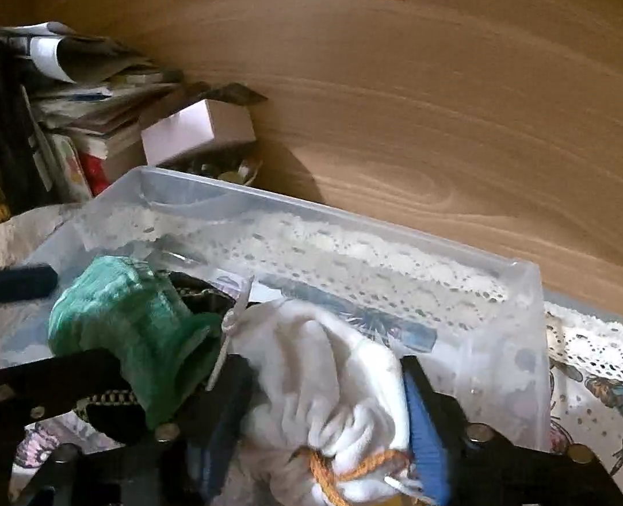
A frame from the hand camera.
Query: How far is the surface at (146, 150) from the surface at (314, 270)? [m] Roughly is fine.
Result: 0.17 meters.
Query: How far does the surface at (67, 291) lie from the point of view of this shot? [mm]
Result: 139 millimeters.
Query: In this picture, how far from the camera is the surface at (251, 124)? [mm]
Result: 305 millimeters.
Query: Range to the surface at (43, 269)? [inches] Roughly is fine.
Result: 6 inches.
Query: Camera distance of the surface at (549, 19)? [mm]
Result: 167 millimeters.
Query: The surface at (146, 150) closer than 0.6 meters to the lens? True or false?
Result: True.
